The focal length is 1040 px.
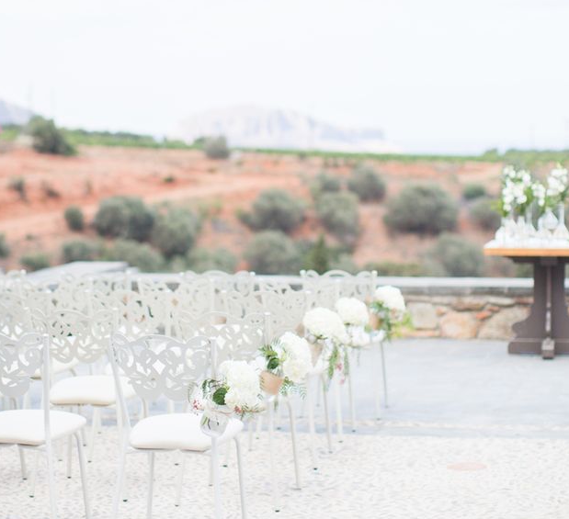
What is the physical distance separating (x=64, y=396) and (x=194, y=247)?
89.8ft

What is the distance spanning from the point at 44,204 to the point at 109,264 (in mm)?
25338

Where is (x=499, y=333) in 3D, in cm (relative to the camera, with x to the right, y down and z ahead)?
(176, 61, 852)

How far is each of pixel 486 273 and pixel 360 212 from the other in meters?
6.98

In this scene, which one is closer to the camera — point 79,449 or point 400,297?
point 79,449

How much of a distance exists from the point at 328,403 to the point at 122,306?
1.60 meters

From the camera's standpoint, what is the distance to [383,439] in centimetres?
545

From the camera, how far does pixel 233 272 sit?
28.9 m

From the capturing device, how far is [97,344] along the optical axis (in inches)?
187

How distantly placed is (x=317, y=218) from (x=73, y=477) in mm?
28760

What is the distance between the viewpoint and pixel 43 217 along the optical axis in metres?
34.4

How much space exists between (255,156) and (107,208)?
8.92m

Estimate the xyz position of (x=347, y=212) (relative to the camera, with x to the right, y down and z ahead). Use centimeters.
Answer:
(200, -148, 3269)

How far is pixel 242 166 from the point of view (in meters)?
39.0

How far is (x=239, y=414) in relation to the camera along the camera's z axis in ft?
11.9

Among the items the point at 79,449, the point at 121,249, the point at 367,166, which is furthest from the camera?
the point at 367,166

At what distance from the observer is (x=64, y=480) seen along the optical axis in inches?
186

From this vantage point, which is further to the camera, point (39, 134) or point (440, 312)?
point (39, 134)

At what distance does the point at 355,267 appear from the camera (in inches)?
1177

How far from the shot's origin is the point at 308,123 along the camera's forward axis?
39273mm

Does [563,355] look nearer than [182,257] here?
Yes

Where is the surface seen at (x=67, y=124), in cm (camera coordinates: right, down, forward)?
(-835, -520, 3983)

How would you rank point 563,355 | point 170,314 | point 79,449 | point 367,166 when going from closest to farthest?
point 79,449 → point 170,314 → point 563,355 → point 367,166
